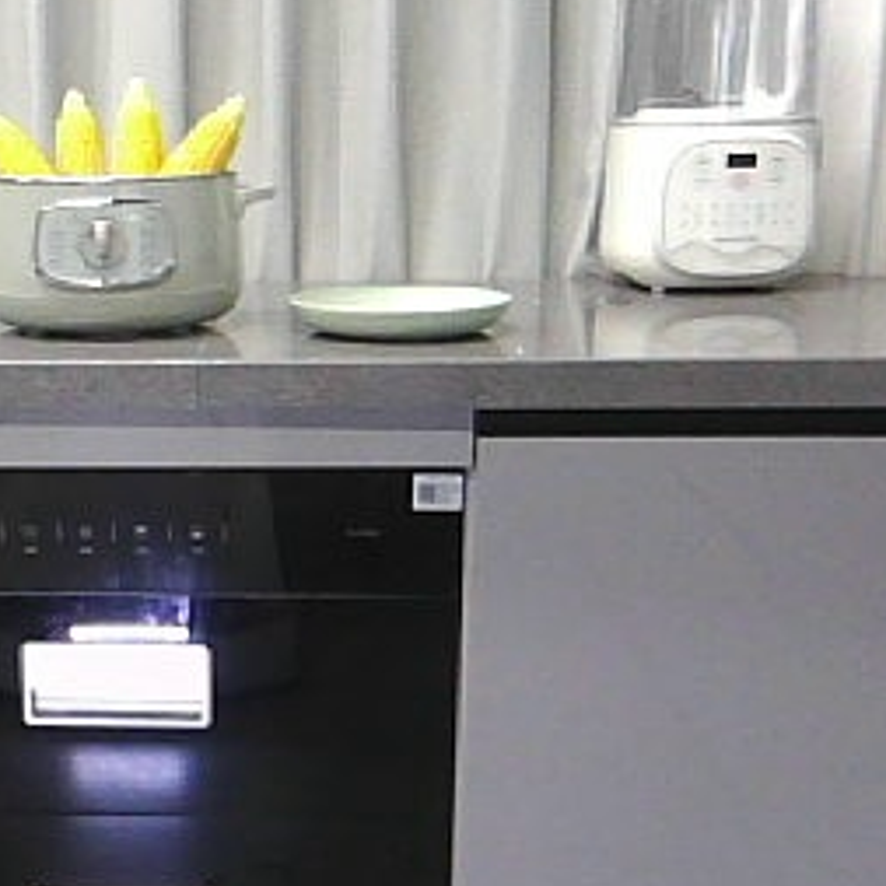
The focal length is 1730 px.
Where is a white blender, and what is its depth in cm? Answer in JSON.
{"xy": [716, 138], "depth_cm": 171.4}
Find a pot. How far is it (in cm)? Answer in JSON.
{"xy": [75, 253], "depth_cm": 146.6}
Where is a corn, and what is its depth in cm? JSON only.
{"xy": [208, 148], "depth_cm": 156.9}
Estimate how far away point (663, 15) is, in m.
1.822
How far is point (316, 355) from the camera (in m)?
1.414
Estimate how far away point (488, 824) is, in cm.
151.1
